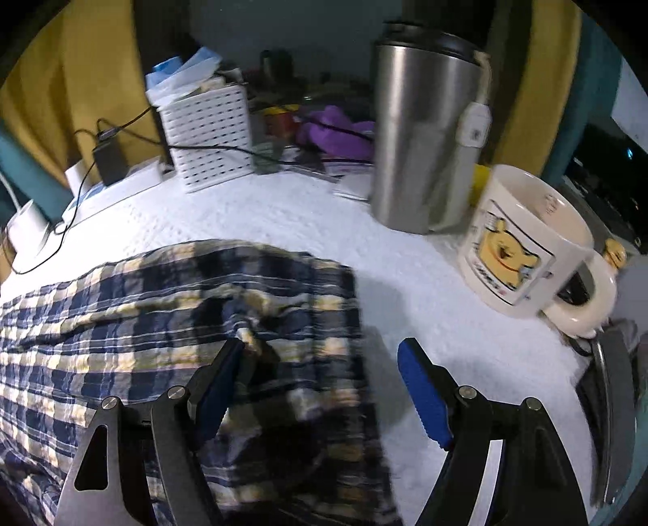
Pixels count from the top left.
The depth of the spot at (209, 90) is 18 cm.
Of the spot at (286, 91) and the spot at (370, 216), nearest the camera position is the spot at (370, 216).
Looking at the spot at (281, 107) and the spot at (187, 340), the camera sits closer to the spot at (187, 340).
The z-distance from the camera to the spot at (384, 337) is 14 cm.
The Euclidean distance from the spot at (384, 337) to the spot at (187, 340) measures 11 cm.
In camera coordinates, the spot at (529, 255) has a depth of 11 cm.
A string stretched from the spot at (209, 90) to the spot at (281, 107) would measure 14 cm.
